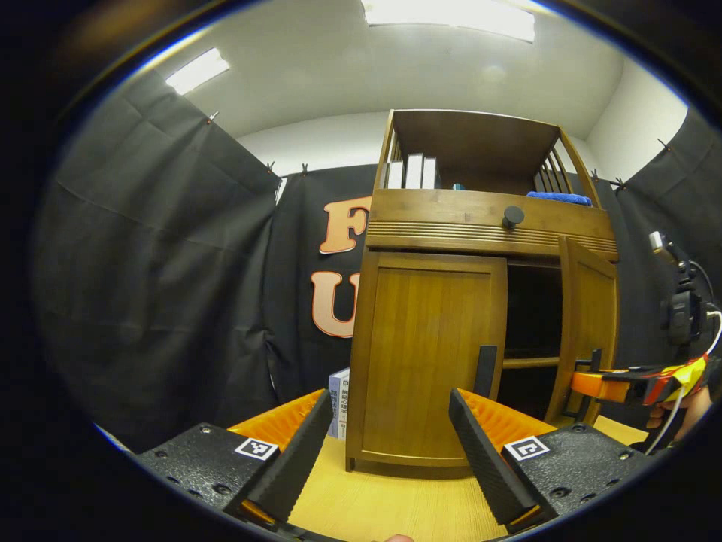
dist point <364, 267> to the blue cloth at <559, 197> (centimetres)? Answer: approximately 44.7 cm
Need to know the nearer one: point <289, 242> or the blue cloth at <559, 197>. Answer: the blue cloth at <559, 197>
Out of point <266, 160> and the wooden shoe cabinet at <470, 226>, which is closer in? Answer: the wooden shoe cabinet at <470, 226>
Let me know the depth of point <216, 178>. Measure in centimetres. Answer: approximately 92.4 cm
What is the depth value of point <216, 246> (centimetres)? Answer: approximately 94.0 cm
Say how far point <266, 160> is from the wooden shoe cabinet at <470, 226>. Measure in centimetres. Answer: approximately 176.0 cm
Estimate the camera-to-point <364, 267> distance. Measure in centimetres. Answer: approximately 42.7 cm
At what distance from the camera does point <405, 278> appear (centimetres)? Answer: approximately 40.4 cm
